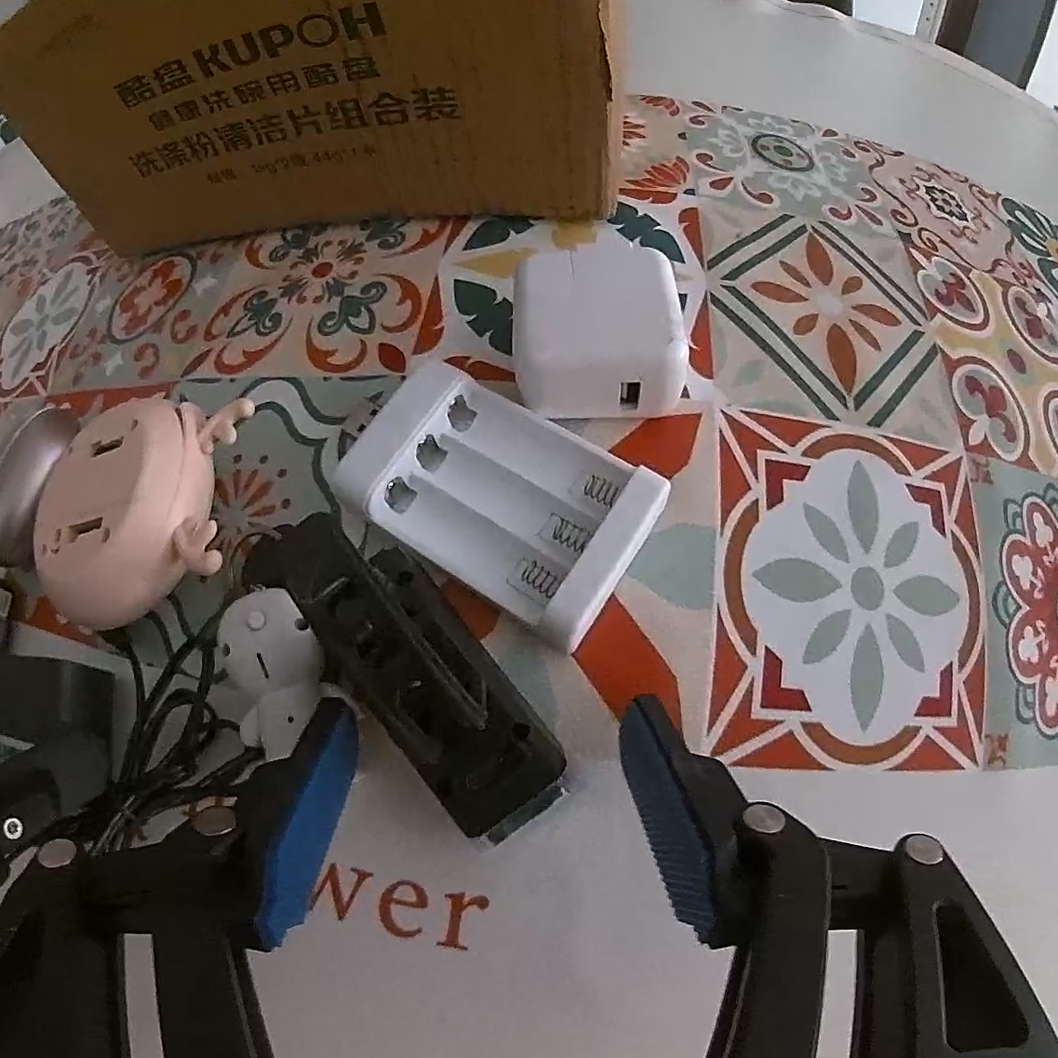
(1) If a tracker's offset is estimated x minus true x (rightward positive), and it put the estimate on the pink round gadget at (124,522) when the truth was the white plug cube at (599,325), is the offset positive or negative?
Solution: negative
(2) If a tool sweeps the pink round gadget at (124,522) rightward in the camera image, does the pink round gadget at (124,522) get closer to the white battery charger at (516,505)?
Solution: yes
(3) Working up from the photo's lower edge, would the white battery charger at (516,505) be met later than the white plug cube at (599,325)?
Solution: no
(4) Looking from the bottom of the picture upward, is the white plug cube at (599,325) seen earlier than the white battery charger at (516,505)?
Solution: no
